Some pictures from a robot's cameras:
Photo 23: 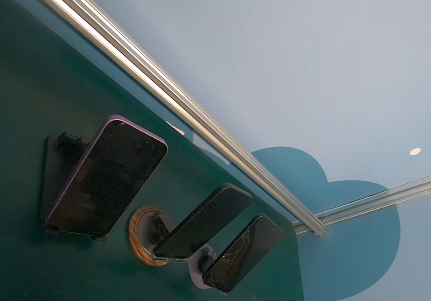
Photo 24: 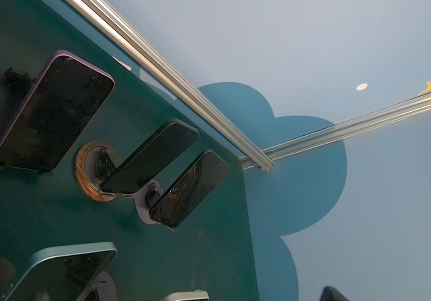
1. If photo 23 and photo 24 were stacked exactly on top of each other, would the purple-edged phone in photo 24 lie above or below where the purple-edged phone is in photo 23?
Above.
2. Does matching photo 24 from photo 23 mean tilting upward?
No.
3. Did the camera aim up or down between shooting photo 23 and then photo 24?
Down.
